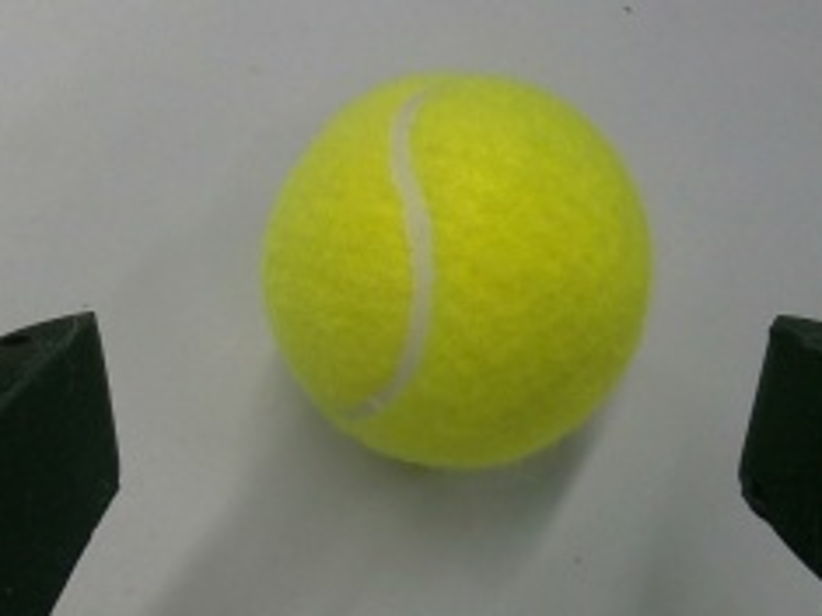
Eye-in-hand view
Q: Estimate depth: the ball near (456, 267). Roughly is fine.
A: about 104 mm
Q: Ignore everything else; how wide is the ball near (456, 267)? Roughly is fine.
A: about 61 mm
